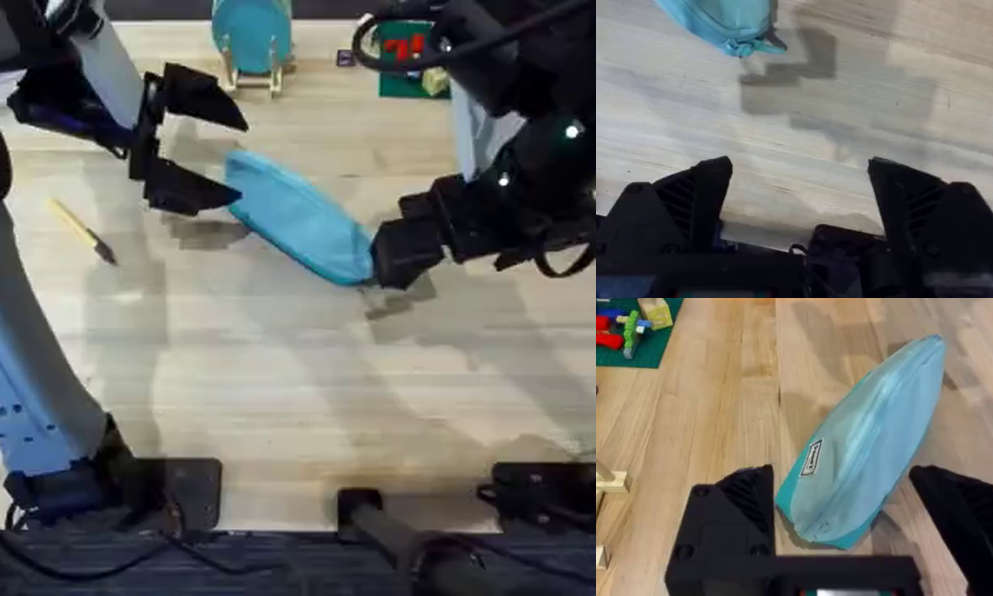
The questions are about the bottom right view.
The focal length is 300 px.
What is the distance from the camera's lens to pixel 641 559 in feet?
0.79

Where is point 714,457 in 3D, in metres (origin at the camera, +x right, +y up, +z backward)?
(-0.080, -0.010, -0.297)

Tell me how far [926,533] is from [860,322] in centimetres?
29.8

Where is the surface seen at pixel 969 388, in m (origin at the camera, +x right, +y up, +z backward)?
(0.208, 0.070, -0.375)

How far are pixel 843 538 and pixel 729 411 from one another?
18.1 cm

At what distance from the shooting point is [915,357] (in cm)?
25.5

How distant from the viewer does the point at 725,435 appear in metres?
0.31

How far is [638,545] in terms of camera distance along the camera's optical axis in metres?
0.25

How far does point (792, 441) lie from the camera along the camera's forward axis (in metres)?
0.32

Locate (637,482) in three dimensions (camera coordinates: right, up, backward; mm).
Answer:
(-149, -33, -276)

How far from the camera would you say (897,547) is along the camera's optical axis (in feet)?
0.86

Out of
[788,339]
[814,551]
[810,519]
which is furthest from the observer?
[788,339]

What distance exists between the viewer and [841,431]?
22.2 centimetres

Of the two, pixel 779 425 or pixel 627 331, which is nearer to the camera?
pixel 779 425

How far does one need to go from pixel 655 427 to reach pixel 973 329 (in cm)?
44.1

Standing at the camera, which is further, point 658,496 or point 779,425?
point 779,425

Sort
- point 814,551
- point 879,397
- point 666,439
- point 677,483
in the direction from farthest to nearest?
point 666,439, point 677,483, point 814,551, point 879,397

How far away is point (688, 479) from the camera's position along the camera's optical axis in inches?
11.11

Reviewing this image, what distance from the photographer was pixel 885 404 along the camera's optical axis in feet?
0.75

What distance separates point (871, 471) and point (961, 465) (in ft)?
0.50

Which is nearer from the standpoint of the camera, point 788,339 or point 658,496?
point 658,496

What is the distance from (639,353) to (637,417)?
100mm

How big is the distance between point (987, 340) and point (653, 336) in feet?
1.47
